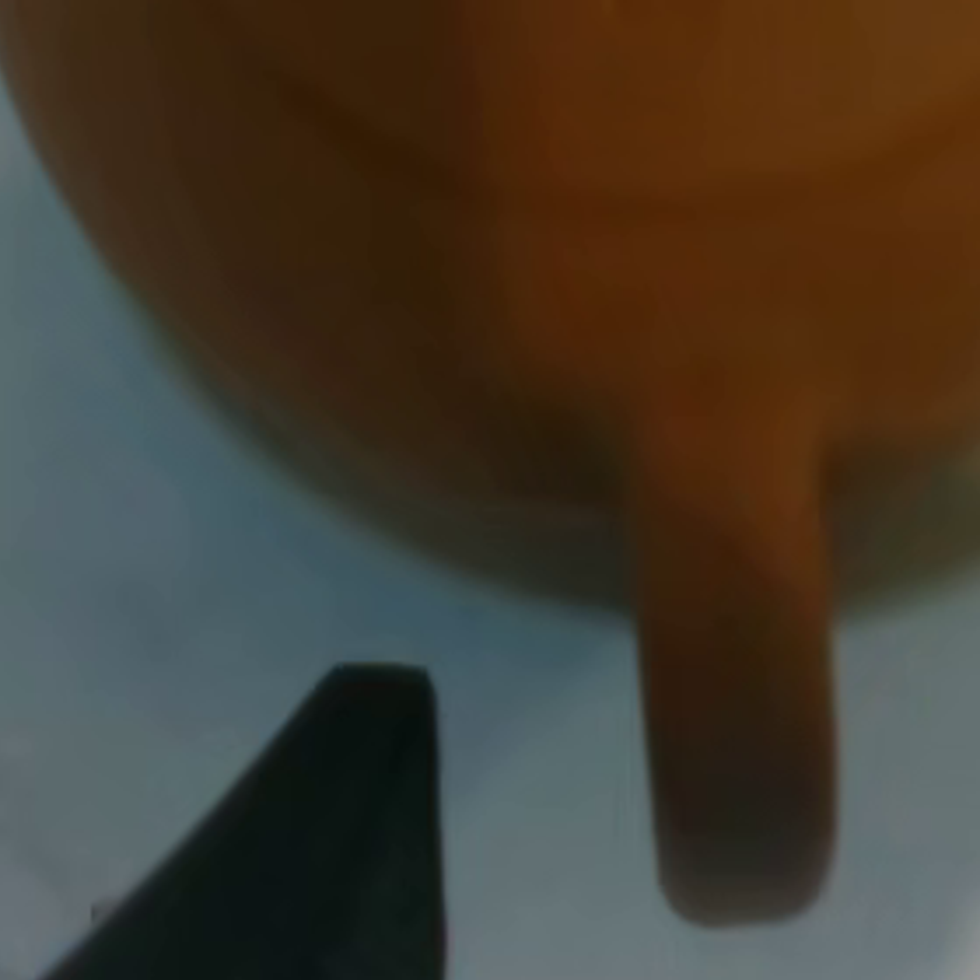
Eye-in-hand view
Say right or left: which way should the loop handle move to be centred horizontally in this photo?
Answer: left
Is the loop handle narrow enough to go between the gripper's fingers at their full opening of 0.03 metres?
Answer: yes
